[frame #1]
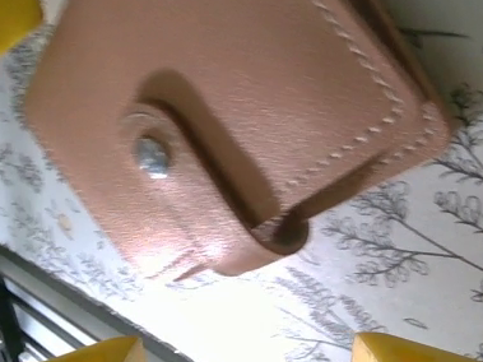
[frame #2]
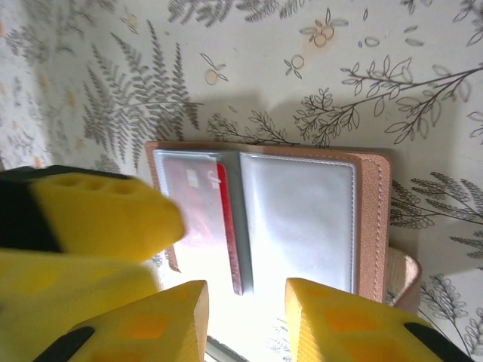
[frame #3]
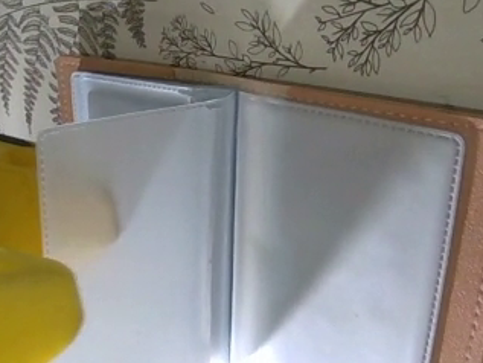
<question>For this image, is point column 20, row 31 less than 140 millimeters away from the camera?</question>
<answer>No</answer>
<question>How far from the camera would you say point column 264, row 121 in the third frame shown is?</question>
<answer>Point column 264, row 121 in the third frame shown sits about 161 millimeters away.</answer>
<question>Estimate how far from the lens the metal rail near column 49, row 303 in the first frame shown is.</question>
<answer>Somewhere near 266 millimeters.</answer>
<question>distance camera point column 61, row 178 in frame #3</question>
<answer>Point column 61, row 178 in frame #3 sits about 137 millimeters away.</answer>
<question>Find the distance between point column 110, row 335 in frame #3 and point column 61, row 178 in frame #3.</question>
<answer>Estimated: 49 millimeters.</answer>
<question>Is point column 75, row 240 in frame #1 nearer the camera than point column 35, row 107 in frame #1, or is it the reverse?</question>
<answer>The closer one is point column 35, row 107 in frame #1.</answer>
